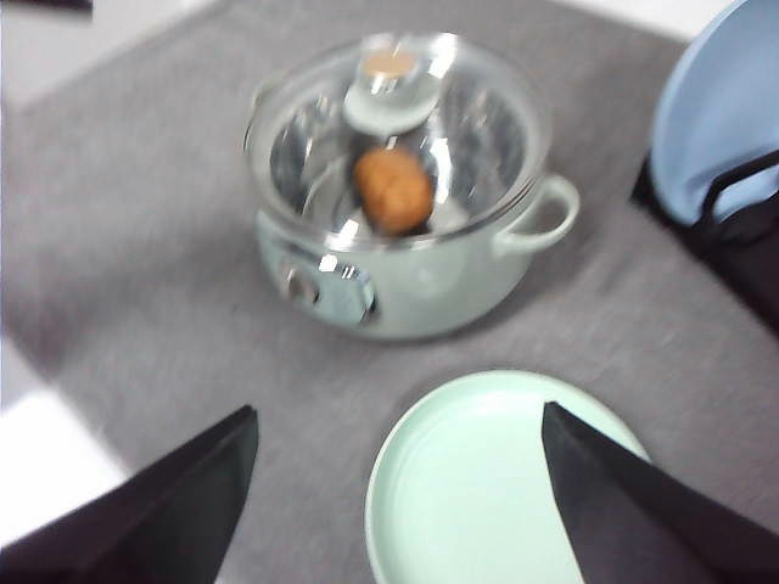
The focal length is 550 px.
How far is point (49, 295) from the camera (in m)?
0.549
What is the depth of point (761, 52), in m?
0.460
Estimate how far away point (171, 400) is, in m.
0.469
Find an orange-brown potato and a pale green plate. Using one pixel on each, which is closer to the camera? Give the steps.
Orange-brown potato: at (393, 183), depth: about 46.0 cm
Pale green plate: at (460, 510), depth: about 39.0 cm
Comparison: 39.0 < 46.0
Answer: pale green plate
